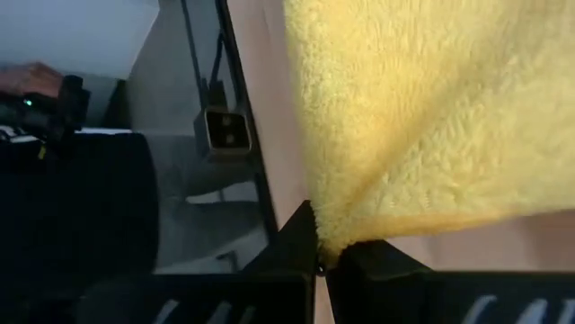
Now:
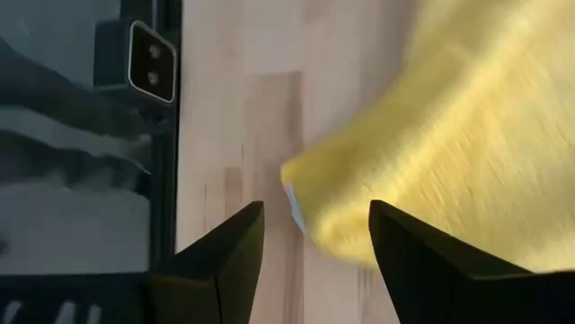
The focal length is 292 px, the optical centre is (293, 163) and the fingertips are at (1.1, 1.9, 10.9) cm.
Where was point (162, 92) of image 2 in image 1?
[240, 144]
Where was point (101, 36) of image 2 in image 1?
[195, 127]
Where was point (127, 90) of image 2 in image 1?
[212, 153]
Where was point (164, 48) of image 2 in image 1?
[235, 116]
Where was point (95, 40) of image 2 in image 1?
[194, 131]
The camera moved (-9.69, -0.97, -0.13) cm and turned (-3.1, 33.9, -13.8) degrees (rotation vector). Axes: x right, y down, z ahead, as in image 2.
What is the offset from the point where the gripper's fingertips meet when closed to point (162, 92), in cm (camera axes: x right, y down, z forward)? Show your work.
In image 1: (240, 144)
Lens distortion: small
Without the rotation = (240, 144) rotated by (3.1, -33.9, 13.8) degrees = (22, 75)
Shift in x = 22 - 162 = -140 px
Pixels from centre = 22 - 293 = -271 px
Depth = (focal length × move right - pixels from centre × move ahead) / shift = (292 × (-9.69) - (-271) × (-0.13)) / (-140) = (-2829.48 - 35.23) / (-140) = -2864.71 / (-140) = 20.5 cm
Right of the camera = (x - centre x) × depth / focal length = (162 - 293) × 20.5 / 292 = -9.2 cm
Down from the camera = (y - centre y) × depth / focal length = (92 - 163) × 20.5 / 292 = -5.0 cm
Offset = (right, down, depth) - fingertips = (-9.2, -5.0, 20.5) - (1.1, 1.9, 10.9) = (-10.3, -6.9, 9.6) cm
Between the fingers? no
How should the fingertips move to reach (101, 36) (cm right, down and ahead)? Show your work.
In image 1: (195, 127)
Lens distortion: small
Without the rotation = (195, 127) rotated by (3.1, -33.9, 13.8) degrees = (-63, 23)
Shift in x = -63 - 101 = -164 px
Pixels from centre = -63 - 293 = -356 px
Depth = (focal length × move right - pixels from centre × move ahead) / shift = (292 × (-9.69) - (-356) × (-0.13)) / (-164) = (-2829.48 - 46.28) / (-164) = -2875.76 / (-164) = 17.5 cm
Right of the camera ≈ -11.7 cm
Down from the camera ≈ -7.7 cm
Offset = (right, down, depth) - fingertips = (-11.7, -7.7, 17.5) - (1.1, 1.9, 10.9) = (-12.8, -9.6, 6.6) cm
Between the fingers? no
